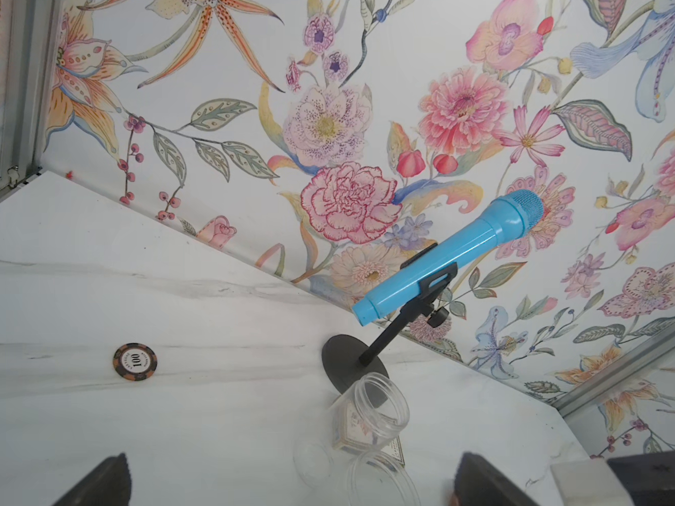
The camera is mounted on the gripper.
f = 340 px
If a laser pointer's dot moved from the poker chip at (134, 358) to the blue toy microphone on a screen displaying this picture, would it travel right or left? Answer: Right.
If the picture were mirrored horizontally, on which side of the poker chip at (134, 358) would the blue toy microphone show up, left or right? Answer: Left.
